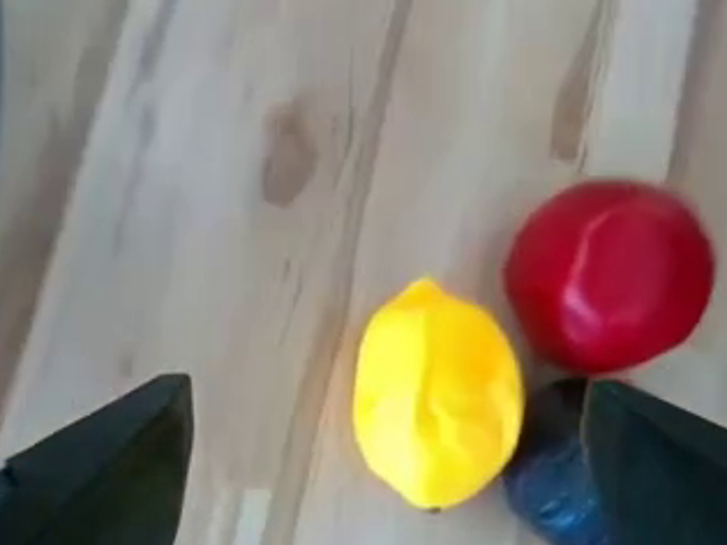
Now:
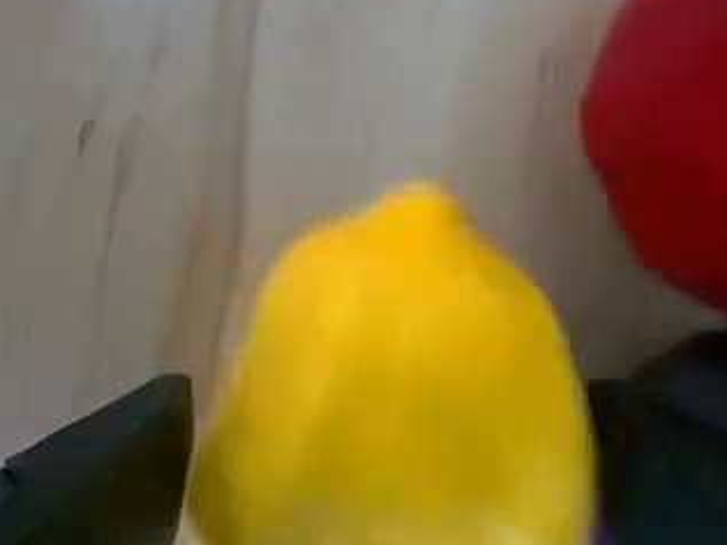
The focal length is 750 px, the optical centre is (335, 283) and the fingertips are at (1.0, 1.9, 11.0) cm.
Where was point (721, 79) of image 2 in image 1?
[552, 262]
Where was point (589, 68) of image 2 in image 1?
[505, 255]
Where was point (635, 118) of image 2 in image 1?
[522, 275]
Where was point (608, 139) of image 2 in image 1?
[511, 283]
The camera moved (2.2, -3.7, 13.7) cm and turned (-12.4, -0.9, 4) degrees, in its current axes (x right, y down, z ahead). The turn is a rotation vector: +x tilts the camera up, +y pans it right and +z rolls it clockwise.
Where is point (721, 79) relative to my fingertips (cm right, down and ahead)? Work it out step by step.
Match in image 1: (552, 262)
Lens distortion: small
Without the rotation = (552, 262) rotated by (12.4, 0.9, -4) degrees = (564, 79)
Parallax in x = 564 - 721 = -157 px
Pixels from centre = 564 - 335 = 229 px
Depth = (focal length × move right - pixels from centre × move ahead) / parallax = (750 × 2.2 - 229 × 13.7) / (-157) = (1650 - 3137.3) / (-157) = -1487.3 / (-157) = 9.5 cm
Right of the camera = (x - centre x) × depth / focal length = (721 - 335) × 9.5 / 750 = 4.9 cm
Down from the camera = (y - centre y) × depth / focal length = (79 - 283) × 9.5 / 750 = -2.6 cm
Offset = (right, down, depth) - fingertips = (4.9, -2.6, 9.5) - (1.0, 1.9, 11.0) = (3.9, -4.5, -1.5) cm
Between the fingers? no
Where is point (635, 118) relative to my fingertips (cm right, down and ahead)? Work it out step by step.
Match in image 1: (522, 275)
Lens distortion: small
Without the rotation = (522, 275) rotated by (12.4, 0.9, -4) degrees = (533, 95)
Parallax in x = 533 - 635 = -102 px
Pixels from centre = 533 - 335 = 198 px
Depth = (focal length × move right - pixels from centre × move ahead) / parallax = (750 × 2.2 - 198 × 13.7) / (-102) = (1650 - 2712.6) / (-102) = -1062.6 / (-102) = 10.4 cm
Right of the camera = (x - centre x) × depth / focal length = (635 - 335) × 10.4 / 750 = 4.2 cm
Down from the camera = (y - centre y) × depth / focal length = (118 - 283) × 10.4 / 750 = -2.3 cm
Offset = (right, down, depth) - fingertips = (4.2, -2.3, 10.4) - (1.0, 1.9, 11.0) = (3.2, -4.2, -0.6) cm
Between the fingers? no
